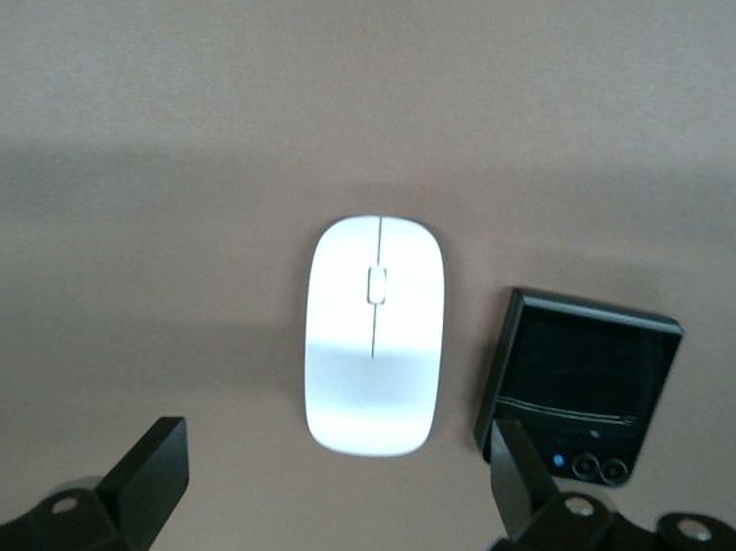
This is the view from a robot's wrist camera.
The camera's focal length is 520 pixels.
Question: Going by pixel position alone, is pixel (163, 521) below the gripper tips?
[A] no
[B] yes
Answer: [B] yes

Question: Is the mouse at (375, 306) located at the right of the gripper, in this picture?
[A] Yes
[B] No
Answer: [A] Yes

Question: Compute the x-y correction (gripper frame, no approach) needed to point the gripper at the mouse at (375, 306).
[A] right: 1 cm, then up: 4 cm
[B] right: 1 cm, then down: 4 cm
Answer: [A] right: 1 cm, then up: 4 cm

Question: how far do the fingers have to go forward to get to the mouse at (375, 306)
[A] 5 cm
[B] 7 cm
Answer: [A] 5 cm

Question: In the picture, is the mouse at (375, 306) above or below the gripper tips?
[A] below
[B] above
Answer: [B] above

